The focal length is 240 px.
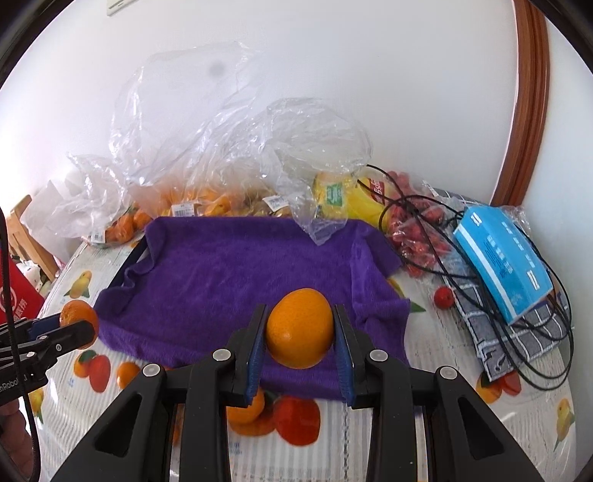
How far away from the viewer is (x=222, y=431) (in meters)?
0.044

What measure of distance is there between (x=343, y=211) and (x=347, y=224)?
2.1 centimetres

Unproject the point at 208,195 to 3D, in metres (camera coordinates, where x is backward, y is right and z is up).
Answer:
(-0.333, -0.132, 0.069)

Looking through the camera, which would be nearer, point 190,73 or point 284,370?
point 284,370

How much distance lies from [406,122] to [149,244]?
47.4cm

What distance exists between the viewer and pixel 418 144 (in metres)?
0.373

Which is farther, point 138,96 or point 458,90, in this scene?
point 458,90

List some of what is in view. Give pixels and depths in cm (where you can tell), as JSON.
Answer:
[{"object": "blue tissue pack", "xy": [502, 258], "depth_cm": 19.8}, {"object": "red box", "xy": [24, 296]}, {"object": "checked cloth", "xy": [488, 338], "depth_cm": 17.7}]

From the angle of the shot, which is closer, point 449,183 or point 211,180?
point 211,180

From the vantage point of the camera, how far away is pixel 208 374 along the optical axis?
0.063m

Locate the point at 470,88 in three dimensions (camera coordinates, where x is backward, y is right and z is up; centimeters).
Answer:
(-27.7, 32.2, 29.1)

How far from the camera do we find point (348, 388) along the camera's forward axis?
6.5 cm

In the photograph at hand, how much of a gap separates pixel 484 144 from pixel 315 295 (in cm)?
50.2

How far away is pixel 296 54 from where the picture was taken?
0.955ft

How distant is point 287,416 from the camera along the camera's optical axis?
16.5cm

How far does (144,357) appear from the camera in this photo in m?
0.185

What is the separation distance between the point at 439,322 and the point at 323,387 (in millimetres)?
155

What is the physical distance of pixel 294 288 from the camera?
0.889 feet
